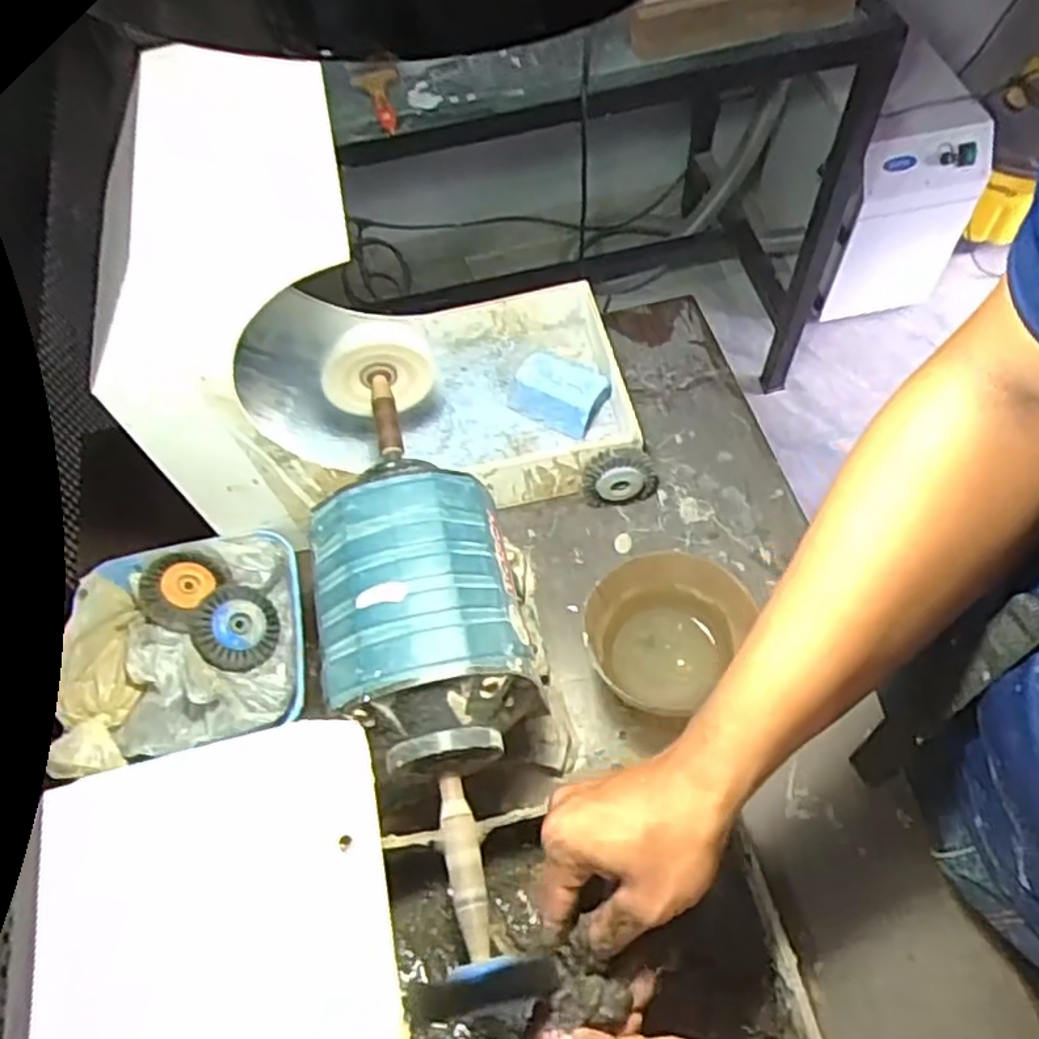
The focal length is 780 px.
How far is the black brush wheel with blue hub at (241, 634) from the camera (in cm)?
60.7
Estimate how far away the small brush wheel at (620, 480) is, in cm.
68.0
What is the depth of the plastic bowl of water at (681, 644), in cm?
59.5
